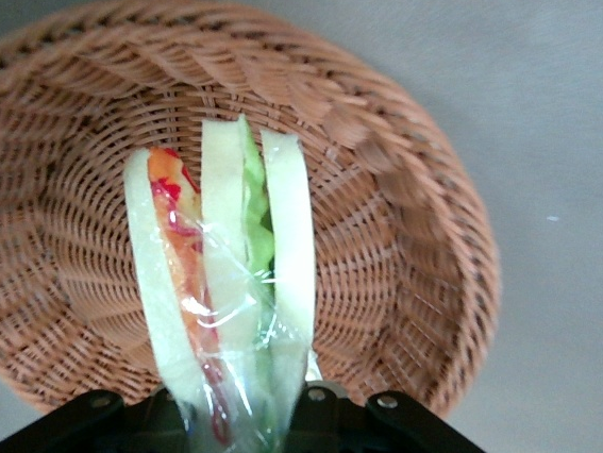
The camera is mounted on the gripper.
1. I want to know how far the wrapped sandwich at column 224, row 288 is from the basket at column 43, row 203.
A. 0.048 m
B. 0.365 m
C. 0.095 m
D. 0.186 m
D
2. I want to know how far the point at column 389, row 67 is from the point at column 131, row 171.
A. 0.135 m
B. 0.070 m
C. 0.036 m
A
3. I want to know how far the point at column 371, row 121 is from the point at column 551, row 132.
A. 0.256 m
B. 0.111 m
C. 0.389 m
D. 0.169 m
B
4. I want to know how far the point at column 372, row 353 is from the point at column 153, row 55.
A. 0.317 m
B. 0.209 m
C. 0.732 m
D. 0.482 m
B
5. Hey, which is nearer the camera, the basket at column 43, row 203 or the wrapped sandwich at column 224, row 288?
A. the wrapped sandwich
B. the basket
A
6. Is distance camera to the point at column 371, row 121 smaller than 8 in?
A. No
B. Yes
B
